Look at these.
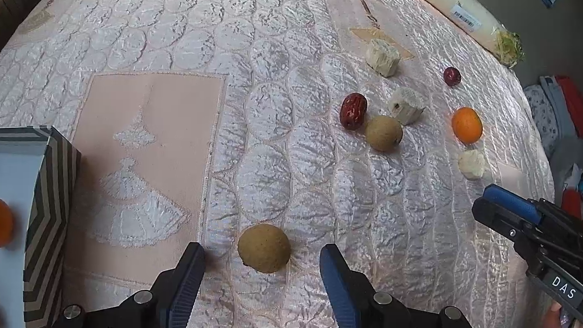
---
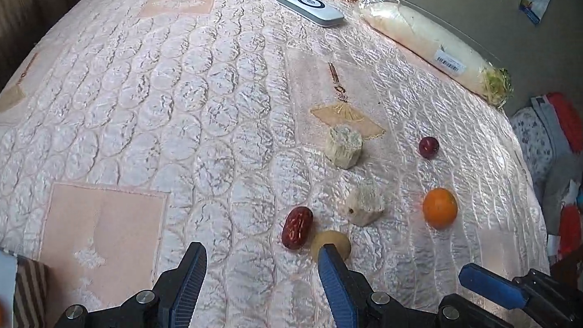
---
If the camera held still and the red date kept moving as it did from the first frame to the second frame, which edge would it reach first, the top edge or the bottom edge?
the bottom edge
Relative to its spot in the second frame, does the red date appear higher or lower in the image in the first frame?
higher
